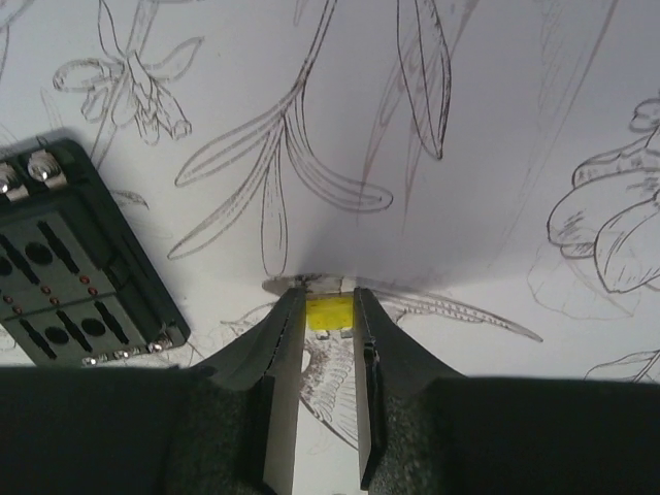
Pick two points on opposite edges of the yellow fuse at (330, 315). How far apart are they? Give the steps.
True size ≈ 1.3 cm
Endpoints: (330, 296), (330, 330)
Apparent size = 330 - 296 = 34 px
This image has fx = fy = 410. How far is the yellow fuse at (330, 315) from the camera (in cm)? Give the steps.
Distance from the camera = focal length · true size / apparent size = 410 · 1.3 / 34 = 15.7 cm
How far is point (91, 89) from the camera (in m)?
0.119
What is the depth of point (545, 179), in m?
0.127
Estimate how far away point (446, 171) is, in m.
0.127
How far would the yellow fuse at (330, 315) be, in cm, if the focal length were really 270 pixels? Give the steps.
Distance from the camera = focal length · true size / apparent size = 270 · 1.3 / 34 = 10.3 cm
